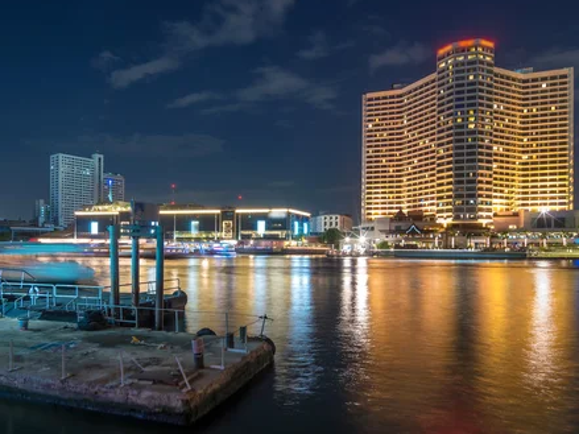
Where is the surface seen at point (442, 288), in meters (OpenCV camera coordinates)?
(17.74, 8.34, 56.83)

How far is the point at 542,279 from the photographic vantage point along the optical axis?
6986 centimetres

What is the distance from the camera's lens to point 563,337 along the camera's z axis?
92.1ft

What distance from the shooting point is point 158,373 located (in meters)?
14.0

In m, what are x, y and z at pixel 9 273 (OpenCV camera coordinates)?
(-42.18, 8.60, 70.57)

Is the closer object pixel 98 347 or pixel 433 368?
pixel 98 347

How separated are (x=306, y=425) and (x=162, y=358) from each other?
5117 millimetres

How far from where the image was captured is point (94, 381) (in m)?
13.3

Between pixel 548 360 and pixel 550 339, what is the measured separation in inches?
214

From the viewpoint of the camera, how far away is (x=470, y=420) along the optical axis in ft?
48.6

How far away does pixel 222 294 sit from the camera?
4931 centimetres

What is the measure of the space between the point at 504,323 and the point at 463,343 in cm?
804

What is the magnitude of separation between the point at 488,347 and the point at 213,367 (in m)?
16.1

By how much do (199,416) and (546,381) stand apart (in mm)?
13787

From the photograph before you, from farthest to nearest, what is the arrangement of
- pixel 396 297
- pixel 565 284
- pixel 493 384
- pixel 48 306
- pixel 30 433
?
pixel 565 284, pixel 396 297, pixel 48 306, pixel 493 384, pixel 30 433

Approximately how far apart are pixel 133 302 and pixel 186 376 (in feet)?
36.9

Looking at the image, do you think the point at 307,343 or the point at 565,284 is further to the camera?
the point at 565,284

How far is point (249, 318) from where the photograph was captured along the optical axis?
3402cm

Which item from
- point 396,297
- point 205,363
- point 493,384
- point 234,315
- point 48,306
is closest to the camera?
point 205,363

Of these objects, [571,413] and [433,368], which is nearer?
[571,413]

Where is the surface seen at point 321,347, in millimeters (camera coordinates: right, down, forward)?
(1590, 6687, 24621)

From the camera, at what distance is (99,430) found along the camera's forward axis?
41.3 ft

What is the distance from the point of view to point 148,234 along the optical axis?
2470 cm
